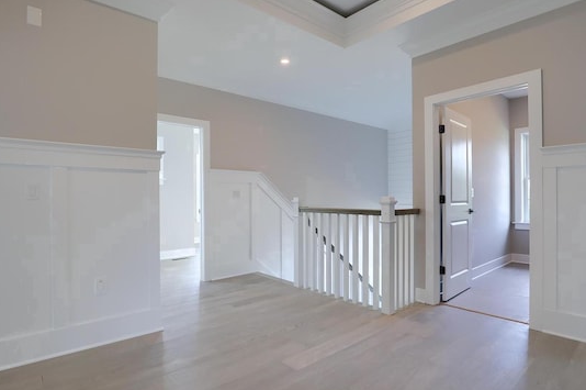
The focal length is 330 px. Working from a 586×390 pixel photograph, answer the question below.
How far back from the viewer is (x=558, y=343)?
243 cm

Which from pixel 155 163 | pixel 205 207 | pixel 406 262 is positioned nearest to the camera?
pixel 155 163

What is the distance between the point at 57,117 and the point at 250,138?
2.78 m

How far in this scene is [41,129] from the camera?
2239mm

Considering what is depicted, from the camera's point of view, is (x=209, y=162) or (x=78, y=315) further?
(x=209, y=162)

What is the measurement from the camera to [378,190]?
7.18m

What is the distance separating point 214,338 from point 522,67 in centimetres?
327

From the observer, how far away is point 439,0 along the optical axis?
2655 millimetres

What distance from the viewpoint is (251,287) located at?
12.9 ft

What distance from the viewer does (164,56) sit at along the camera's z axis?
3534 millimetres

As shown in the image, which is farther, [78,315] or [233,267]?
[233,267]

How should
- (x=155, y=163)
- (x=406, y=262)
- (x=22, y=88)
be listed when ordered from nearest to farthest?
(x=22, y=88) → (x=155, y=163) → (x=406, y=262)

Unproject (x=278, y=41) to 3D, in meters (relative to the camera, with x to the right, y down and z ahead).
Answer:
(-0.14, -1.49, 3.22)

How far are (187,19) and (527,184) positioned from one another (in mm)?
5586

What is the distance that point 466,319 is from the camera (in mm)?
2927

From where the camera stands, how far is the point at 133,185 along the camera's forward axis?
260 centimetres

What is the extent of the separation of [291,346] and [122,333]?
4.26 ft

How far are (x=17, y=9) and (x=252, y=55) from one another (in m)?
1.98

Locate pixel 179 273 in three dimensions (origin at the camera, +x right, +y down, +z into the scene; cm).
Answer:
(-164, 113, 475)

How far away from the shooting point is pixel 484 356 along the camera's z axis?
2.23 metres

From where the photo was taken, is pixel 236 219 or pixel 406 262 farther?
pixel 236 219

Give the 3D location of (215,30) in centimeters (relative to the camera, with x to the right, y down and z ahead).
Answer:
(-70, -150, 301)

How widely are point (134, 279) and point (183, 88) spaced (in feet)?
8.51
